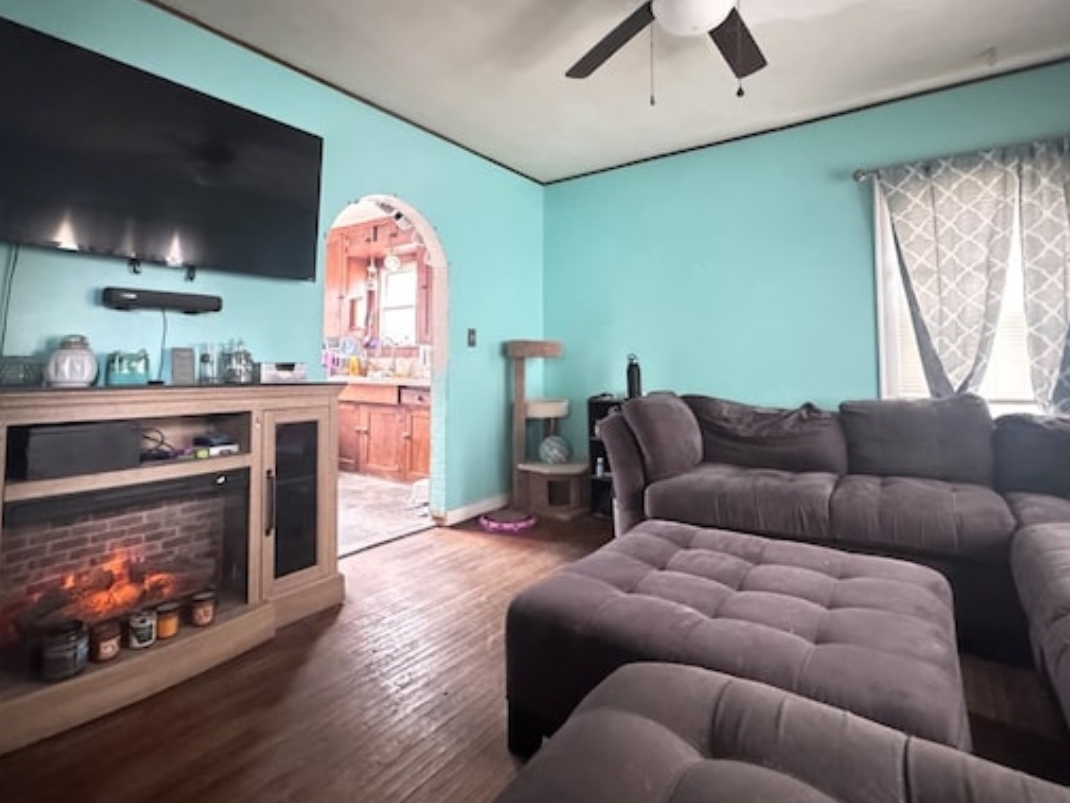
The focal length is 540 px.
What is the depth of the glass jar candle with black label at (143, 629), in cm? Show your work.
Edges: (141, 610), (141, 649)
Actual size ≈ 13.1 cm
Size in pixels = 649 - 610 = 39 px
Distance = focal length · actual size / size in pixels = 540 · 13.1 / 39 = 181.4 cm
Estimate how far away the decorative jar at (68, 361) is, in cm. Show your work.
Edges: (71, 334), (71, 388)
Actual size ≈ 18.4 cm
Size in pixels = 388 - 334 = 54 px
Distance = focal length · actual size / size in pixels = 540 · 18.4 / 54 = 184.0 cm
